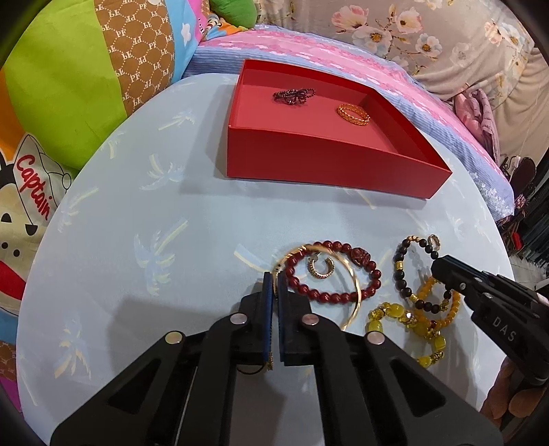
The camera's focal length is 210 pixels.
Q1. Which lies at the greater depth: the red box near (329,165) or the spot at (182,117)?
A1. My answer is the spot at (182,117).

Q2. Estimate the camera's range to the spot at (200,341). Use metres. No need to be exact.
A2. Around 0.07 metres.

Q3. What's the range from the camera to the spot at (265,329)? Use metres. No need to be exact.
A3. The spot at (265,329) sits about 0.08 metres away.

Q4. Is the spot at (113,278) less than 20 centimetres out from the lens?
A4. yes

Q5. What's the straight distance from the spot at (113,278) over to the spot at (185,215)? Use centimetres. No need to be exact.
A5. Best guess: 7 centimetres.

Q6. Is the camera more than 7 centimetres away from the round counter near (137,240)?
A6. yes

